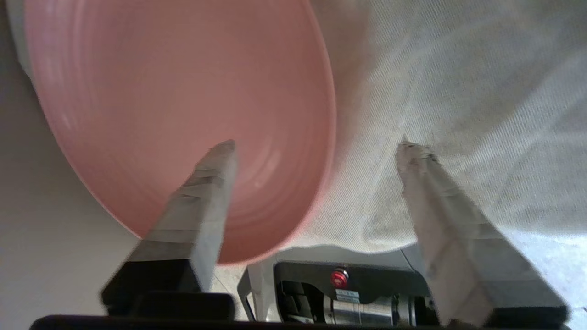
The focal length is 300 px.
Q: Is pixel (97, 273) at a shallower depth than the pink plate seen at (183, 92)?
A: No
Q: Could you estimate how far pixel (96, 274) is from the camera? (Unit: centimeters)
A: Maybe 23.4 cm.
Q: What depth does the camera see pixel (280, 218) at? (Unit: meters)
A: That's 0.167 m.
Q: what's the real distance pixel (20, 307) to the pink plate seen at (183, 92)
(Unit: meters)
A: 0.181 m or so.
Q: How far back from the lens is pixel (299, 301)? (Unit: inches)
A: About 21.4 in from the camera.
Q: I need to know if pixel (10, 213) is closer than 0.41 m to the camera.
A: Yes
